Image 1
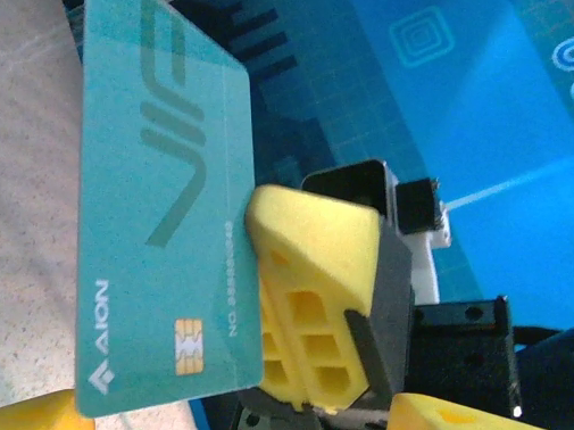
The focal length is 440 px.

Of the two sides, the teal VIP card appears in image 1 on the left.
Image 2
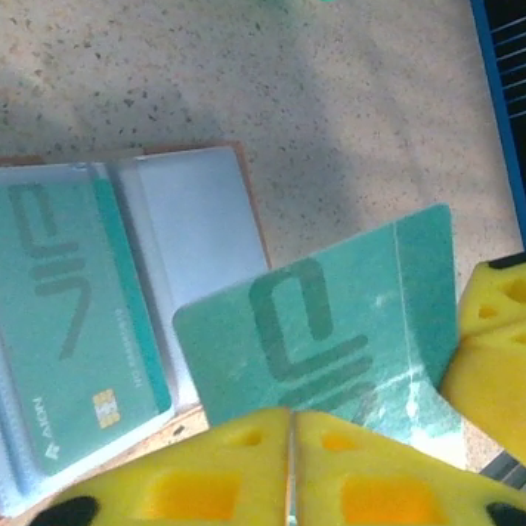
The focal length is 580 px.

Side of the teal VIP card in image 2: right.
